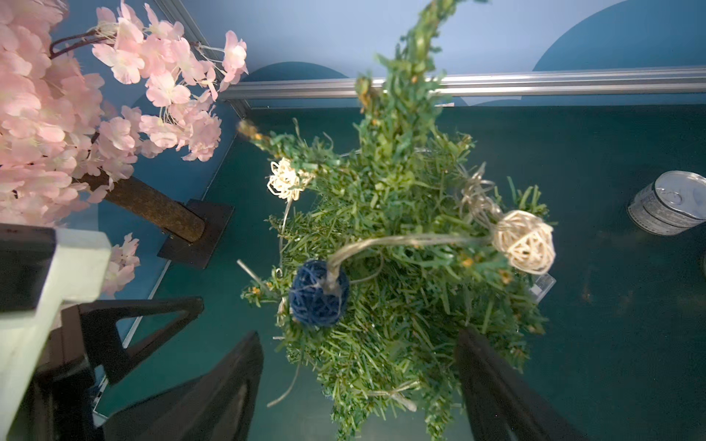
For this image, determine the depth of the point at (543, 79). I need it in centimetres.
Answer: Approx. 49.9 cm.
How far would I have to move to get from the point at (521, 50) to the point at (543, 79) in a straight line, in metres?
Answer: Approx. 0.070 m.
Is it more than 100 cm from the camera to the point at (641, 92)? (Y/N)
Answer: N.
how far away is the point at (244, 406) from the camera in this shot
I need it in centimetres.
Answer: Approx. 6.6 cm.
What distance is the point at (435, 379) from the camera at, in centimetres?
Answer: Approx. 12.1 cm.
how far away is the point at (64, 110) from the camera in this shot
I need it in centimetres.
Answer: Approx. 27.3 cm.
